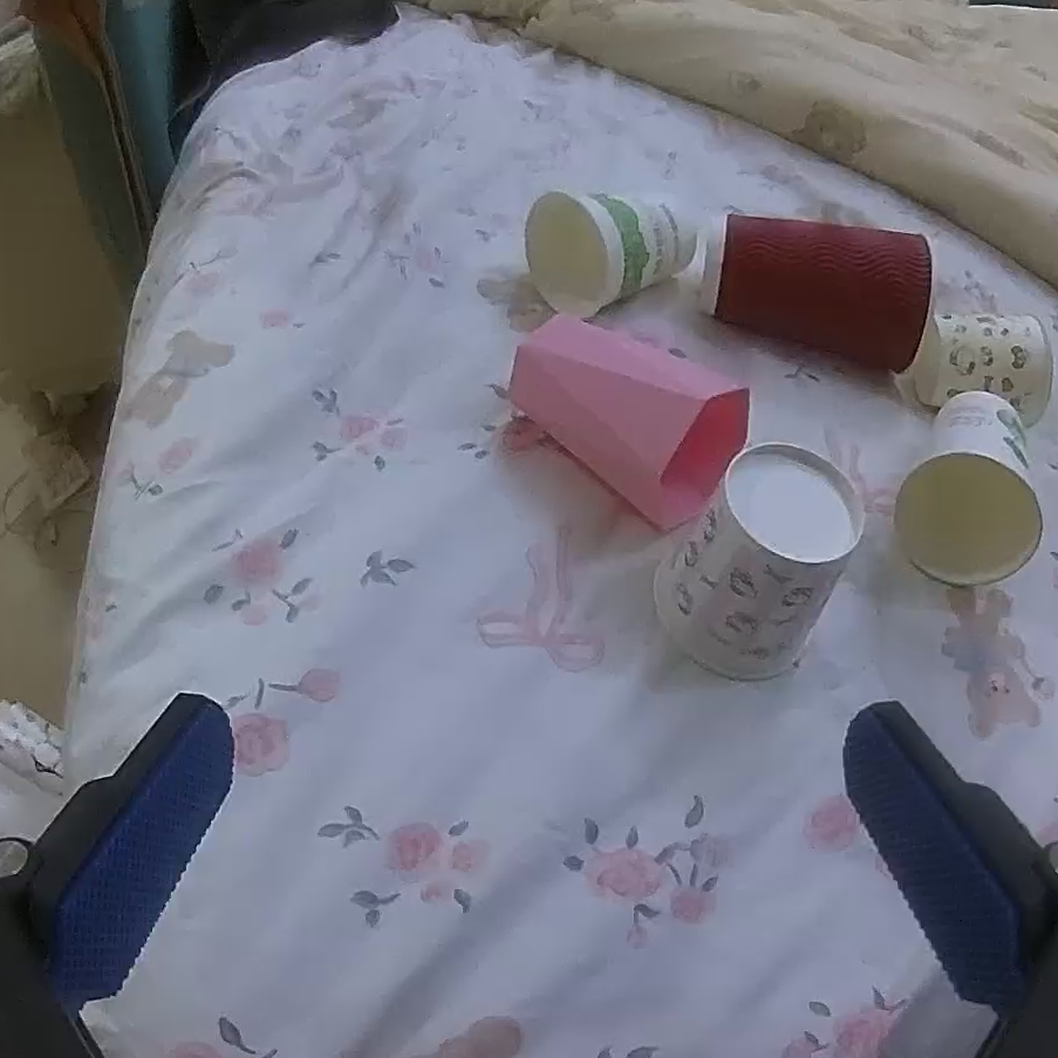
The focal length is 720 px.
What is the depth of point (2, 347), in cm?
77.0
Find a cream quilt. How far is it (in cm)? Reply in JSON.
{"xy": [943, 52], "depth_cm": 69.0}
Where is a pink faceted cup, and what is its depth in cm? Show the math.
Position in the image: (627, 427)
Opposite edges: (584, 467), (661, 348)
Size in the image = √((661 - 584)² + (467 - 348)²) = 142 px
Actual size ≈ 6.0 cm
Distance = focal length · actual size / size in the image = 720 · 6.0 / 142 = 30.4 cm
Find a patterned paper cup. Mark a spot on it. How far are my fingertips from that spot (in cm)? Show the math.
Where the fingertips would meet: pixel (535, 686), depth ≈ 13.1 cm
Patterned paper cup: pixel (756, 567), depth ≈ 23.2 cm
Forward = object depth - fingertip depth = 23.2 - 13.1 = 10.1 cm
Right of the fingertips ≈ 7.3 cm
Down from the fingertips ≈ -1.2 cm
Total distance = √(forward² + right² + down²) = √(10.1² + 7.3² + (-1.2)²) = 12.5 cm
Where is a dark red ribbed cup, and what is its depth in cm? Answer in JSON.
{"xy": [826, 286], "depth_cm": 35.4}
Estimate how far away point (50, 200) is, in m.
0.591
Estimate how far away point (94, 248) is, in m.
0.662
